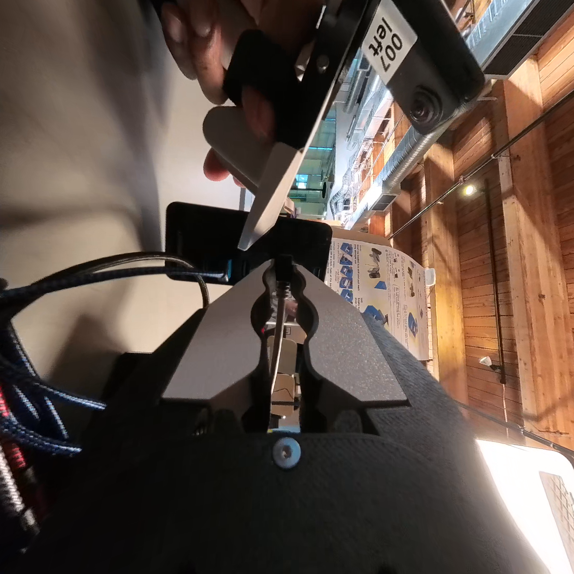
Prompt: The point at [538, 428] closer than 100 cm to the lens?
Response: No.

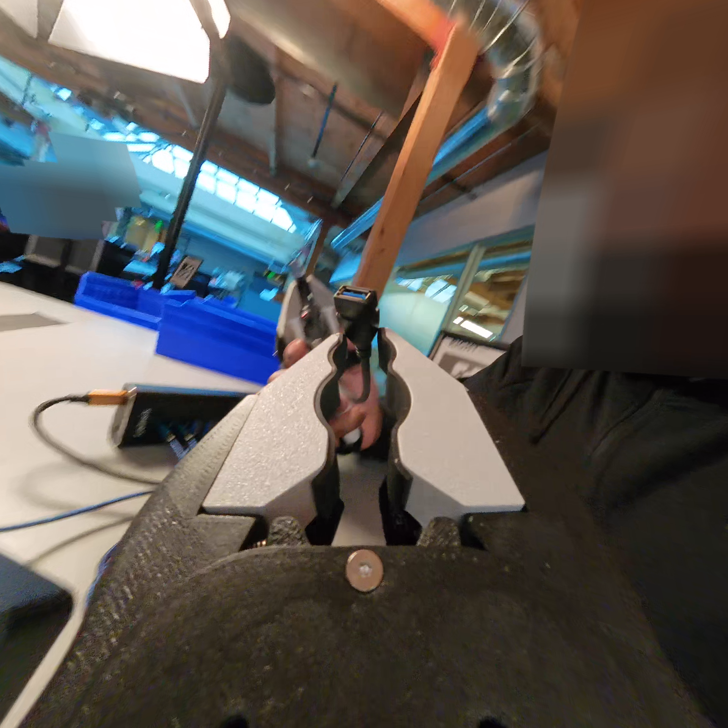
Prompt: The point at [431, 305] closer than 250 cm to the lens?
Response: No.

